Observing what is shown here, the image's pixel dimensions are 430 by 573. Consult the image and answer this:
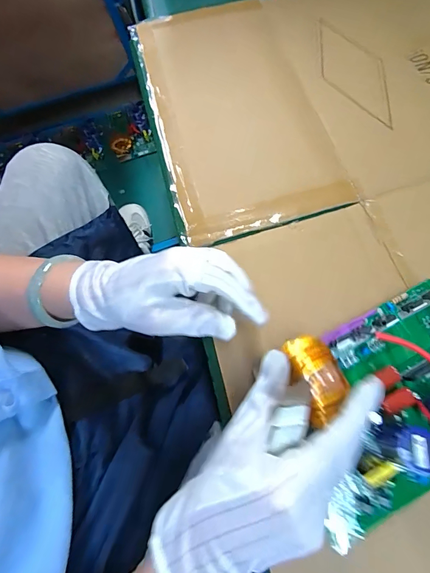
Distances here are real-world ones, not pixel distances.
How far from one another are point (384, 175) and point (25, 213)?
47.9cm

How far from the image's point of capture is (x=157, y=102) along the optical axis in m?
0.447

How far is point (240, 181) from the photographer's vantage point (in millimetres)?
405

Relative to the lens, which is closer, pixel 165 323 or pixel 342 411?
pixel 342 411

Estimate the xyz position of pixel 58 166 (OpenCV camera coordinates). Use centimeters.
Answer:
(-23.0, -18.2, 51.5)

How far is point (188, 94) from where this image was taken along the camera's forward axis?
1.488 feet

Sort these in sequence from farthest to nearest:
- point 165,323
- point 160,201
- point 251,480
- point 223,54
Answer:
1. point 160,201
2. point 223,54
3. point 165,323
4. point 251,480

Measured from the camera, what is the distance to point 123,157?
41.09 inches

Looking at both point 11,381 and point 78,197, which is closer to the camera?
point 11,381

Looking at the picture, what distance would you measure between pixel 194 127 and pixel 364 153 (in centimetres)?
21.9

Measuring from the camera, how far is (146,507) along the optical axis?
40.3cm

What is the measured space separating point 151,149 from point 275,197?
76.8 cm

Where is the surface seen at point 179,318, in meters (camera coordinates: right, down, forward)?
(-0.028, 0.022, 0.295)

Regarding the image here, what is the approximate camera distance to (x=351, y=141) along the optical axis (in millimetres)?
400

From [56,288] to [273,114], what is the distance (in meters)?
0.336

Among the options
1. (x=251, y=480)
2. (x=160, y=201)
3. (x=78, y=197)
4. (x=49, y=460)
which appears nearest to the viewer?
(x=251, y=480)

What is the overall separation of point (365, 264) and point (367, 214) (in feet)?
0.192

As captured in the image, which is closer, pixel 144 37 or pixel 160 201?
pixel 144 37

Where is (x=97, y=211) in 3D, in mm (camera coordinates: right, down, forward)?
(-186, -126, 565)

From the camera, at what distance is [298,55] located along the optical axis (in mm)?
460

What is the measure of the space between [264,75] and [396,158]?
0.224 meters

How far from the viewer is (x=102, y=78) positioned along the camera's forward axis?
2.999 ft

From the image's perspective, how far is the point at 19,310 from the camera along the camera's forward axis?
14.42 inches
